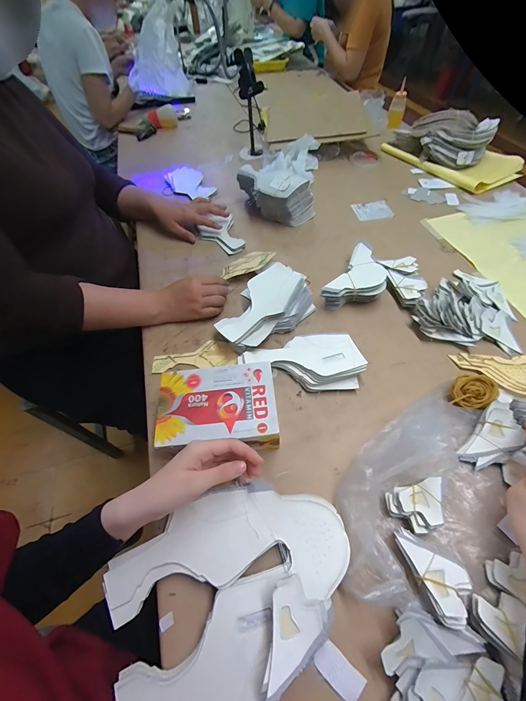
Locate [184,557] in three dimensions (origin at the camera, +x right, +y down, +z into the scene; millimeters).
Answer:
(-90, 237, 329)

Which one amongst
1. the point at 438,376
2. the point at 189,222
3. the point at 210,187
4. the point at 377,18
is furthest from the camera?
the point at 377,18

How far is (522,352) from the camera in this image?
0.469 meters

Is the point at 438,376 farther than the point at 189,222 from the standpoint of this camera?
No

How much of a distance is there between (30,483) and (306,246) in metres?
1.315

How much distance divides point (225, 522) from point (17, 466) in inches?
47.98

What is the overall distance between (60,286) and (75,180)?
23.6 cm

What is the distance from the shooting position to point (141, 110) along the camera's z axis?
1034 millimetres

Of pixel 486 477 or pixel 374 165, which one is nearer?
pixel 486 477

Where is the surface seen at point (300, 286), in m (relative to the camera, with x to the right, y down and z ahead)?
(0.068, -0.116, 0.522)

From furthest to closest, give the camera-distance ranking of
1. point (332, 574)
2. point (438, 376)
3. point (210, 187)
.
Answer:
point (210, 187)
point (438, 376)
point (332, 574)

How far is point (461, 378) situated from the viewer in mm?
412

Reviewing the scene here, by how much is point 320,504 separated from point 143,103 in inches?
54.22

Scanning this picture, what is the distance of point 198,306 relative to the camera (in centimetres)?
52.5

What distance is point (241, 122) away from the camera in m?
1.049

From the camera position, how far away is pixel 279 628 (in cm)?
26.7

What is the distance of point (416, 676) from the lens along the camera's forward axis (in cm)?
26.5

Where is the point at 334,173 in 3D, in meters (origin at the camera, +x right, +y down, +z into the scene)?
(0.199, -0.496, 0.807)

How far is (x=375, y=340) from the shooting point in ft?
1.648

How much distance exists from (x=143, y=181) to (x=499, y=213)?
0.922 meters

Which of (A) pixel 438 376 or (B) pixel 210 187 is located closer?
(A) pixel 438 376

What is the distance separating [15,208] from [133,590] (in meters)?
0.724

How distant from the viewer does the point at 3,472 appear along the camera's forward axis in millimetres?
1108
